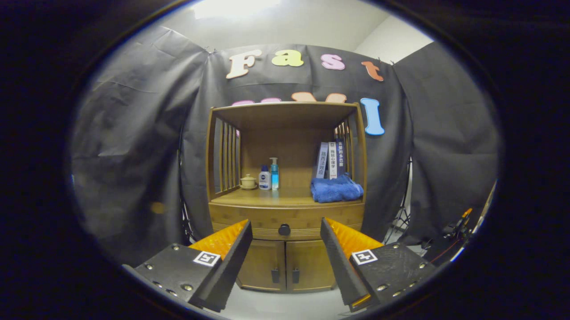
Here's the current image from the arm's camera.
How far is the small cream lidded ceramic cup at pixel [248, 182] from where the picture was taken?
That's 28.0 in.

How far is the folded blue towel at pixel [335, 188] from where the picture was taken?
That's 18.1 in.

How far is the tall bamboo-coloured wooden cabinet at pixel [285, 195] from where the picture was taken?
That's 23.6 in.

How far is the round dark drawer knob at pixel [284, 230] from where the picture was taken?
That's 15.7 in.

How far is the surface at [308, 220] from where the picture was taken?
That's 17.1 in.

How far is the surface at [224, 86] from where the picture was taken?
That's 31.2 in.

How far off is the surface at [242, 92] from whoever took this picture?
Depth: 31.8 in.

